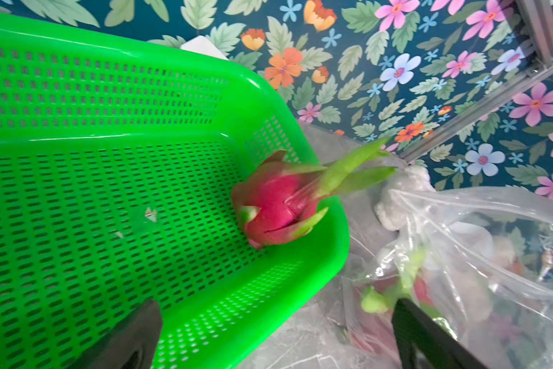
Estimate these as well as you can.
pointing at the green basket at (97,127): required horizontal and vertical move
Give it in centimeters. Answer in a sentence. Move 19.8 centimeters left and 1.3 centimeters up to align with the green basket.
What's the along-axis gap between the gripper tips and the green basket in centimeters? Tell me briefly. Approx. 19.2 centimeters.
